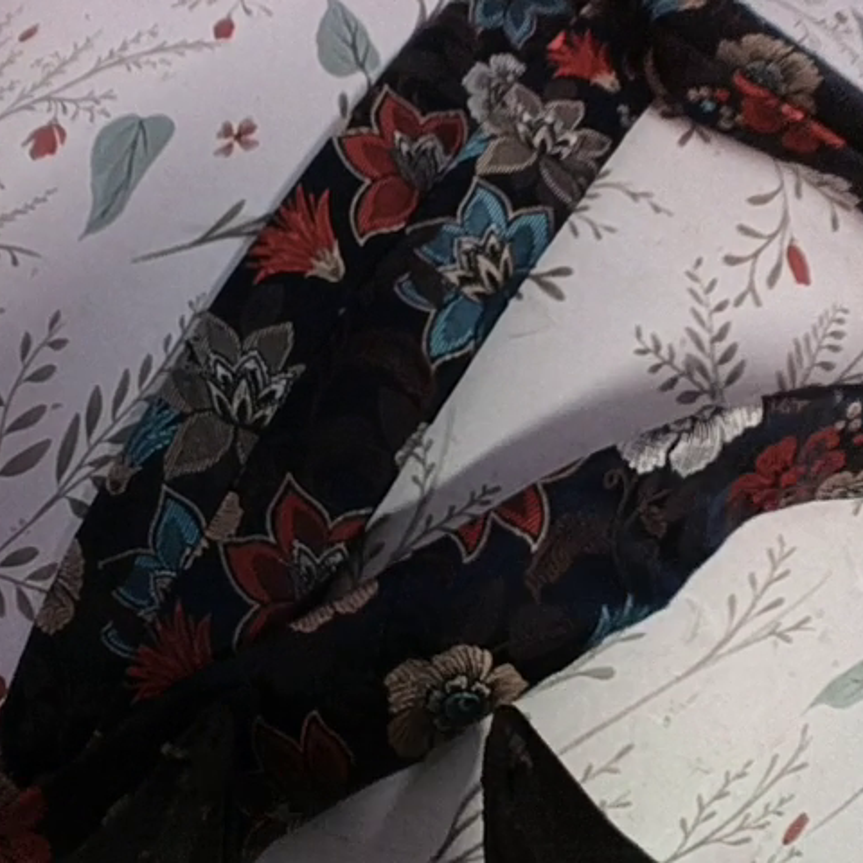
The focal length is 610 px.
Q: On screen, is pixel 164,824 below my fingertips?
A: yes
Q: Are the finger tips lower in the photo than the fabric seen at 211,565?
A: yes
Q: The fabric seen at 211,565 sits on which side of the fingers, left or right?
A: left
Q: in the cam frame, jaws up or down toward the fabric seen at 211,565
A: up
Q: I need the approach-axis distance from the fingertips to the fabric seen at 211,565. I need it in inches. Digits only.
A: 0.7
